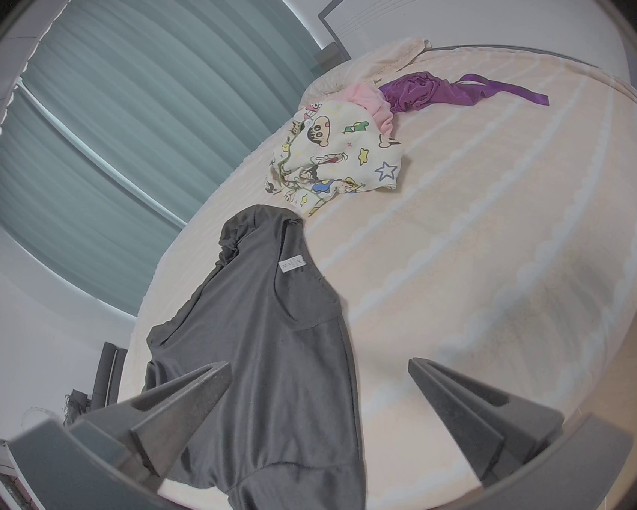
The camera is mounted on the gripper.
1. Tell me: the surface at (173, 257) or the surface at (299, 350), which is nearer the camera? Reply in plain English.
Looks like the surface at (299, 350).
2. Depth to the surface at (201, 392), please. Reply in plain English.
Depth: 5.8 cm.
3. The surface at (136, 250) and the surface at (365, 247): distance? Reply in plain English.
The distance is about 217.8 cm.
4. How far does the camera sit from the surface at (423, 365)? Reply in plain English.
I'd say 7.7 cm.
